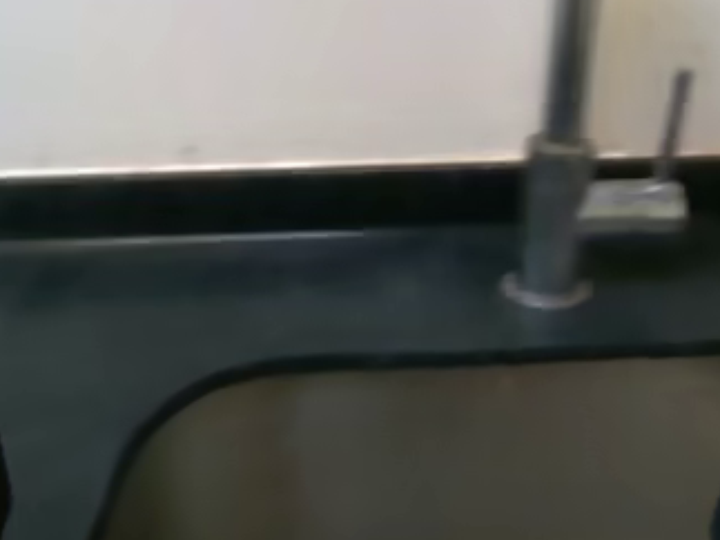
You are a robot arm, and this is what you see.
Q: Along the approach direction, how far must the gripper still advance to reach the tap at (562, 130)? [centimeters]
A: Looks like 31.9 centimeters.
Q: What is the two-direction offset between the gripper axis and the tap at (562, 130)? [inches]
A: Go 4.2 inches right and 2.8 inches down.
